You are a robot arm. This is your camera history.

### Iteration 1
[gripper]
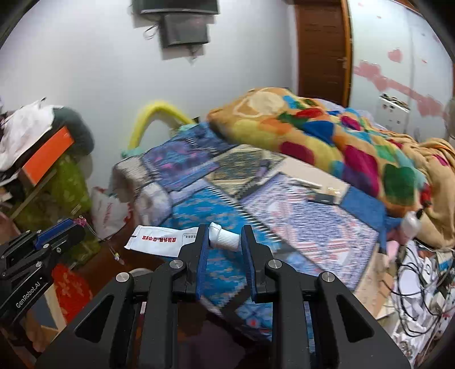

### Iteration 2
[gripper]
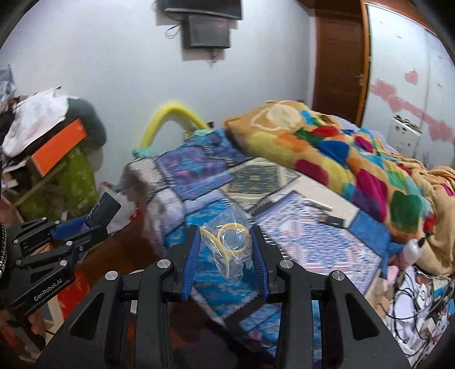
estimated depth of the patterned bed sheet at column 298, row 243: 34.6 cm
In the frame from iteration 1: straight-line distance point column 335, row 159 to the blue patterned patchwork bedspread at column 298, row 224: 30.2 cm
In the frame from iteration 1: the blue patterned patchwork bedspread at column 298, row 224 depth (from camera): 34.4 cm
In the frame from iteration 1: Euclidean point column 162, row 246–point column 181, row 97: 140.5 cm
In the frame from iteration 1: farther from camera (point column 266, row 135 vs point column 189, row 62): point column 189, row 62
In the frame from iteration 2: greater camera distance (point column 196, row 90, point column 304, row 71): point column 304, row 71
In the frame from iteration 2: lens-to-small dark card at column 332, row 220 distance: 37.5 cm
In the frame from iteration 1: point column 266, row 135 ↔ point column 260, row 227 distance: 38.6 cm
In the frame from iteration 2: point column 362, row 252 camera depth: 29.6 cm
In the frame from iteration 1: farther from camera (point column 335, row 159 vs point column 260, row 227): point column 335, row 159
